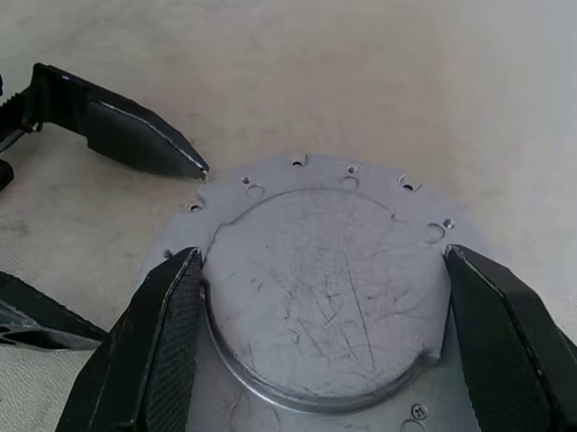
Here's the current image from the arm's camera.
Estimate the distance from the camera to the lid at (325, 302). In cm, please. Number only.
10.1
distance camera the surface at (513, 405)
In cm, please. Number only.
7.4
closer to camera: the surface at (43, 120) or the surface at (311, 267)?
surface at (311, 267)
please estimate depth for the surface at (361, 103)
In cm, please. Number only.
21.6
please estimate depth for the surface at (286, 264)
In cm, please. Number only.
10.6
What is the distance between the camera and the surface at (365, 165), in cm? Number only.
12.5
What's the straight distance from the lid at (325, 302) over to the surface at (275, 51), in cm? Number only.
16.9
